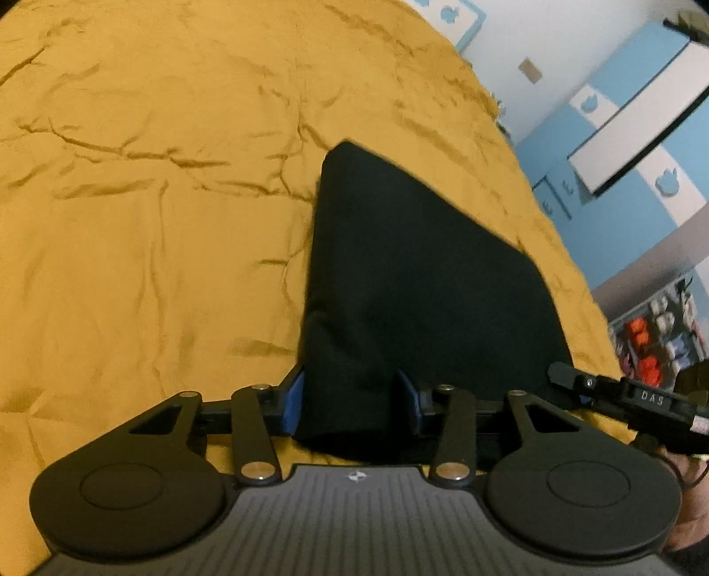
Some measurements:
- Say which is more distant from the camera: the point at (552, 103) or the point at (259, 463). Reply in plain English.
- I'd go with the point at (552, 103).
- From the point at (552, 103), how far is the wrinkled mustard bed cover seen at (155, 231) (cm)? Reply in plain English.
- It comes to 240.0 cm.
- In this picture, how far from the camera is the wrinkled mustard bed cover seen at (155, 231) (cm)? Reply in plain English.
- Somewhere near 15.6 cm.
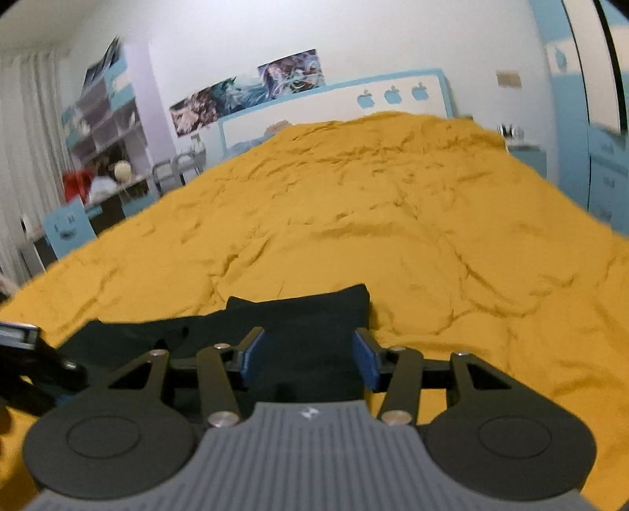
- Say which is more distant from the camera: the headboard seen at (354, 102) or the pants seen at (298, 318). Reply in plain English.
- I'd go with the headboard.
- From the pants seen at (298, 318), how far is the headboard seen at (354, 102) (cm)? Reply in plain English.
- It comes to 174.1 cm.
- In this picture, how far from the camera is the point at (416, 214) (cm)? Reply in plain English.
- Somewhere near 45.3 cm.
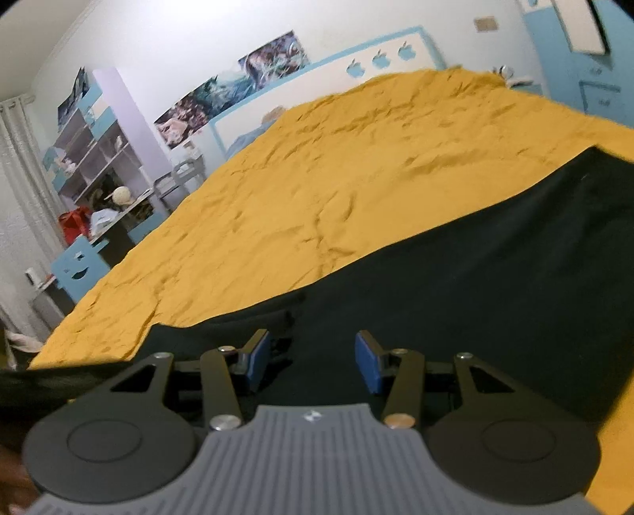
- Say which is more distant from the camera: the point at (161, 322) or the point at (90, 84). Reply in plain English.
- I'd go with the point at (90, 84).
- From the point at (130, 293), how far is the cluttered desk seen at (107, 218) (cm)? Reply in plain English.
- It comes to 187.3 cm.
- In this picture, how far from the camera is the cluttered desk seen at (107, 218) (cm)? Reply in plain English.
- Somewhere near 196.5 cm.
